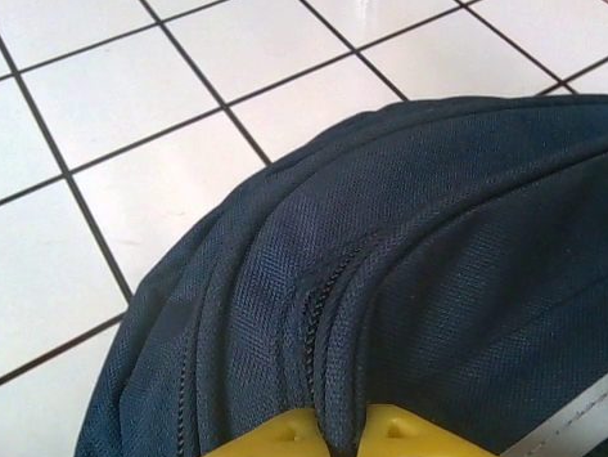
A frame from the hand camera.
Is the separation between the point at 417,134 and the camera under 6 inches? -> yes
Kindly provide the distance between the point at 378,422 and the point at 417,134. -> 2.9 inches
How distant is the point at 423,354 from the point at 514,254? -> 1.2 inches
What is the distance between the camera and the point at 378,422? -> 3.2 inches
